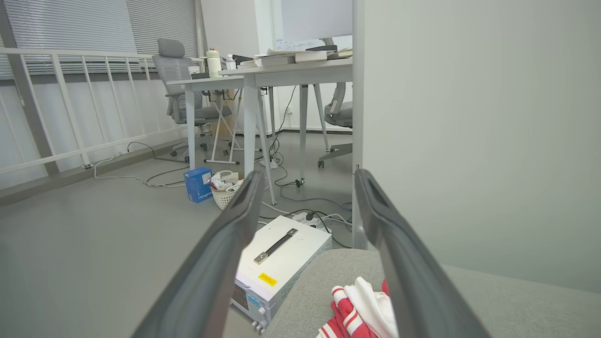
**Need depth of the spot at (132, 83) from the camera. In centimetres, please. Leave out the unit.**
231.1

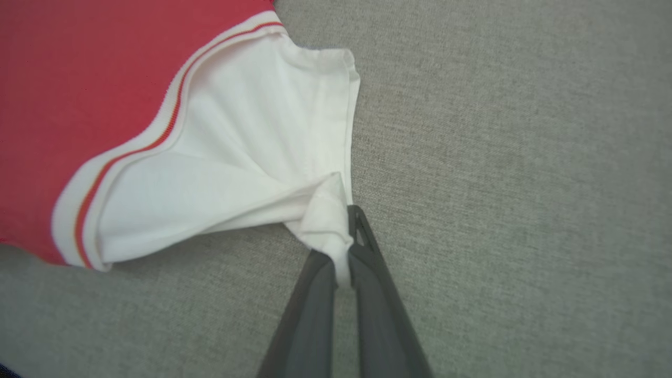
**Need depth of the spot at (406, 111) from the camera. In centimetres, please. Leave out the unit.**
12.8

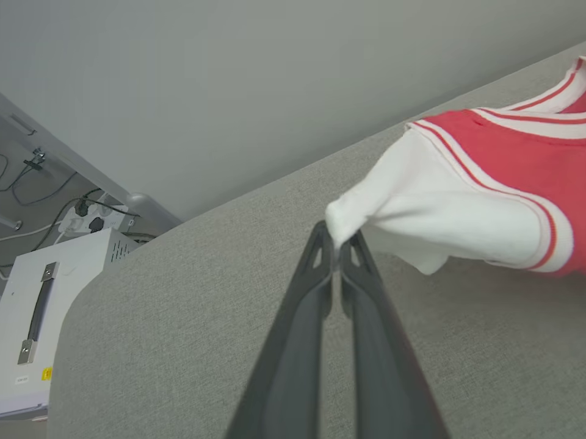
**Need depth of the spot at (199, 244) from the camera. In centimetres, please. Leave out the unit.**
34.3

